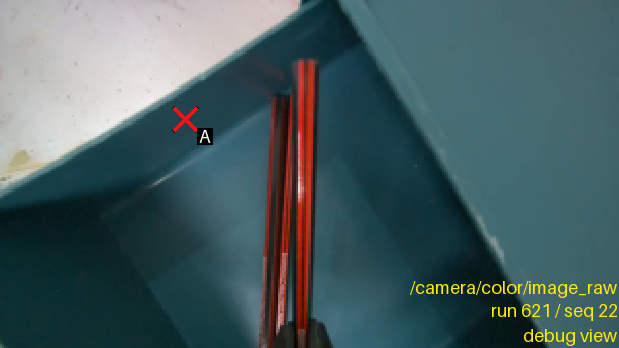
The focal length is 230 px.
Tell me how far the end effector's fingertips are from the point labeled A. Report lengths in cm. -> 9.5 centimeters
